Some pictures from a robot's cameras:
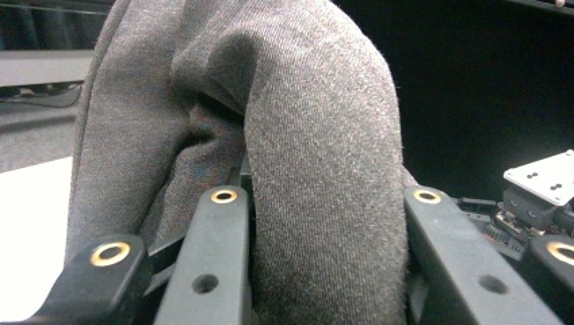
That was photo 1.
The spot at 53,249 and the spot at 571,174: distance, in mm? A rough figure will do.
515 mm

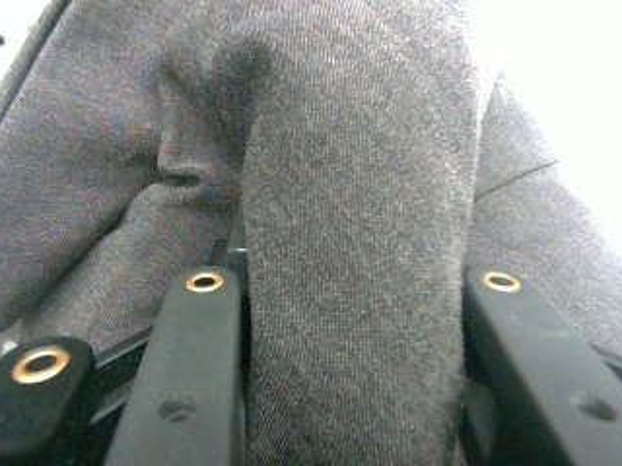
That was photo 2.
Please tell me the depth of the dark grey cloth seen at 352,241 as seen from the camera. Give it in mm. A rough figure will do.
75 mm

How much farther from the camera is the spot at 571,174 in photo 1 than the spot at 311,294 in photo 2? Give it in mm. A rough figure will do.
212 mm

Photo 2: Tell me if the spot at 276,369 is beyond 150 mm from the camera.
no

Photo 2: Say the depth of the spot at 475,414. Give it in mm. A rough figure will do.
71 mm

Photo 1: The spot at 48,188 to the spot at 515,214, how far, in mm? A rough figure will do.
525 mm

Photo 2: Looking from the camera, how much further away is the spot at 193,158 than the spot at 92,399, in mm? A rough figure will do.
55 mm

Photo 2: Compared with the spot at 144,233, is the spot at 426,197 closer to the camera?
yes

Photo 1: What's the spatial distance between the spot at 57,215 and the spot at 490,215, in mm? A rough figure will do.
479 mm

